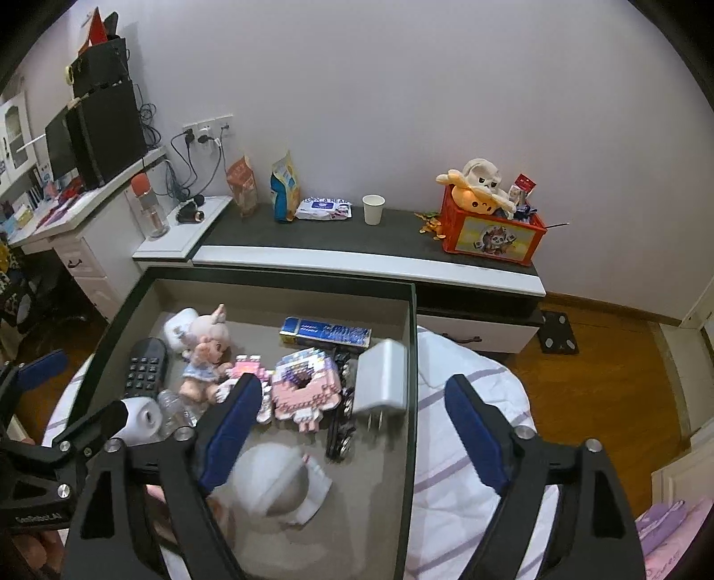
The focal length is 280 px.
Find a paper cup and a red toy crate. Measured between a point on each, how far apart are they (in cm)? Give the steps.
Paper cup: at (373, 204), depth ~ 86.6 cm
Red toy crate: at (477, 234), depth ~ 76.8 cm
Difference in the image plane ~ 33.6 cm
Depth difference = 86.6 - 76.8 = 9.8 cm
Distance = sqrt(difference in the image plane**2 + depth difference**2) = sqrt(33.6**2 + 9.8**2) = 35.0 cm
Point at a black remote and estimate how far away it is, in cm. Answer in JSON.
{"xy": [147, 365], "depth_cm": 20.5}
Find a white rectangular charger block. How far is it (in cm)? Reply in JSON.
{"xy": [380, 387], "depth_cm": 18.1}
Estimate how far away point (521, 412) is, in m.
0.202
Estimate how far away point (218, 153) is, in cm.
86.1
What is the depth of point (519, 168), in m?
0.777
